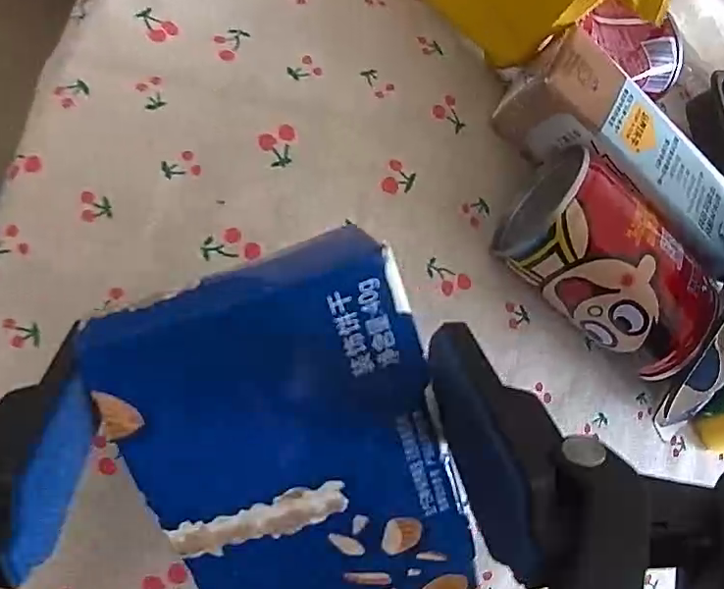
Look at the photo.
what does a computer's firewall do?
filters network traffic

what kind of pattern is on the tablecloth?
it has little red cherries with green leaves on a pale background.

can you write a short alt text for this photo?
a gripper holds a blue snack box over a cherry-print tablecloth, with other food packages off to the right.

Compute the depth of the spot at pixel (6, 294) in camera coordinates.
17.4 cm

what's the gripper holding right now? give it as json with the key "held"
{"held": "blue snack box"}

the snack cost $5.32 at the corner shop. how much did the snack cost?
it cost $5.32.

